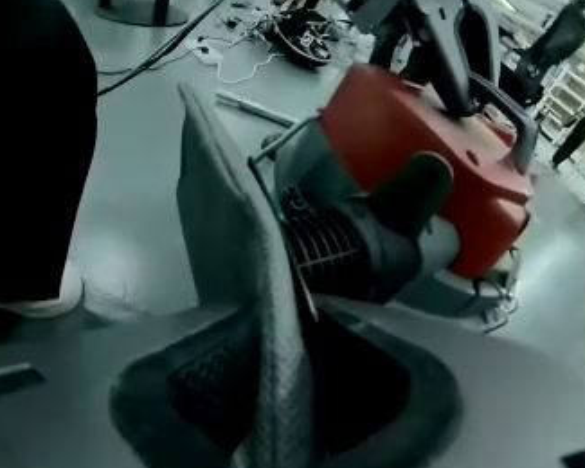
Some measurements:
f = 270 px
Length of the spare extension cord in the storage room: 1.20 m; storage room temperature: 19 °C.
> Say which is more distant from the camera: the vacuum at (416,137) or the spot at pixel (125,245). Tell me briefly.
Looks like the spot at pixel (125,245).
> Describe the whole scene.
The view is tilted and looks across a smooth, pale grey-green floor toward a red and grey machine with a black ribbed section. An upright grey fabric-like piece stands in the middle foreground, and part of a person in dark trousers and a light shoe is at the left. Cables and assorted equipment lie on the floor in the background.
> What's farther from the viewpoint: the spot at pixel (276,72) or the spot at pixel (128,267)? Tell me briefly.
It would be the spot at pixel (276,72).
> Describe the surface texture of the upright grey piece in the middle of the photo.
Woven, fabric-like texture
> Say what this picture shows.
A red and grey machine that looks like a vacuum or blower sits on a smooth floor behind an upright grey fabric-like piece, with a tangle of cables in the background.
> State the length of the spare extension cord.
1.20 m
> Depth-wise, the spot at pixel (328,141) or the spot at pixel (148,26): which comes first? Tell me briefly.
Going with the spot at pixel (328,141).
